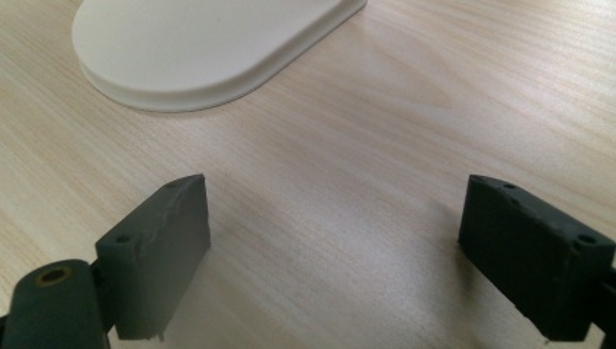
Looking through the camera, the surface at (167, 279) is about 6.8 cm away.
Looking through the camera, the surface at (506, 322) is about 9.1 cm away.
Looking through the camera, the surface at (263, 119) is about 12.5 cm away.
